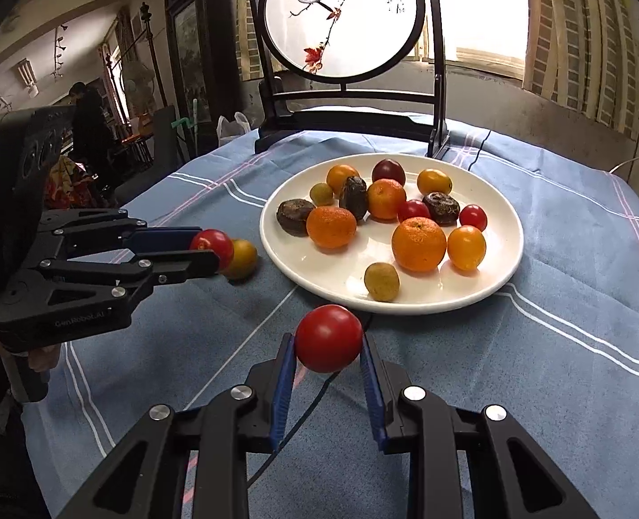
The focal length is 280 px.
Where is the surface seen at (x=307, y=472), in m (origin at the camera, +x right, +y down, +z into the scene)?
(-0.008, 0.123, 0.124)

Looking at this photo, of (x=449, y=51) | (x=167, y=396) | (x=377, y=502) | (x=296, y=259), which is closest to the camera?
(x=377, y=502)

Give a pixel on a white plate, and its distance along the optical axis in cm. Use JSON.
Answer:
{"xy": [496, 276], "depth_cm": 17.4}

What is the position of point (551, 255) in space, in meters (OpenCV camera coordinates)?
(0.246, -0.008, 0.216)

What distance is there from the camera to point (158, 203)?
1.385ft

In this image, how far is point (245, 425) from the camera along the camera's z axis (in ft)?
0.219

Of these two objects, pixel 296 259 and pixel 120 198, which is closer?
pixel 296 259

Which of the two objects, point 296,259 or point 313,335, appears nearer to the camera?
point 313,335

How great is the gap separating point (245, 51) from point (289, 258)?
124.0 centimetres

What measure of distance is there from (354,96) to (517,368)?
454mm

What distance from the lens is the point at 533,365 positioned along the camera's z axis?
0.469 feet

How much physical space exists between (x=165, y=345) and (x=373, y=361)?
19.4 cm

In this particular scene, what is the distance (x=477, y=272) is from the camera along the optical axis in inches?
8.08

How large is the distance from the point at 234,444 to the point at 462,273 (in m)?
0.214

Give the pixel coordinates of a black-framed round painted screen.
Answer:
(345, 22)

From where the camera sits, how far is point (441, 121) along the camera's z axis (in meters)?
0.360

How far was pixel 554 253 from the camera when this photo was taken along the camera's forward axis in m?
0.217

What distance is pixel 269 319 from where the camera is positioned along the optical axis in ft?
0.704

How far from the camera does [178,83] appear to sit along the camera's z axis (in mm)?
1463

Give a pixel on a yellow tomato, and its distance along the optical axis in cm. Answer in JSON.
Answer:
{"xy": [243, 258], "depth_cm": 24.0}

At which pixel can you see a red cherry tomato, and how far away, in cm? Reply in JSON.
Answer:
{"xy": [211, 243], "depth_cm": 16.8}
